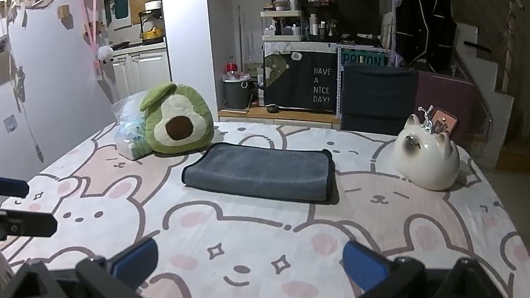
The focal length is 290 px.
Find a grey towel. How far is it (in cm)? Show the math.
Pixel: (231, 169)
Endpoints: (186, 166), (333, 177)
Size in pixels = √((333 − 186)² + (177 − 166)²) = 147 px
Physical size ≈ 30.1 cm
Distance from the camera = focal length × physical size / size in pixels = 290 × 30.1 / 147 = 59.4 cm
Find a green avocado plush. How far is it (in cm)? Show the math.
Pixel: (179, 120)
Endpoints: (145, 124), (209, 110)
Size in pixels = √((209 − 145)² + (124 − 110)²) = 66 px
Physical size ≈ 17.0 cm
Distance from the camera = focal length × physical size / size in pixels = 290 × 17.0 / 66 = 74.7 cm
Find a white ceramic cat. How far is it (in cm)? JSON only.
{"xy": [426, 158], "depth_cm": 50.2}
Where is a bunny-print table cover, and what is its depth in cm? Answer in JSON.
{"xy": [233, 255], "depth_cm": 42.2}
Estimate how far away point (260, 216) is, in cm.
49.6
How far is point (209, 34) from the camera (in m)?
2.143
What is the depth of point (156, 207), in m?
0.534
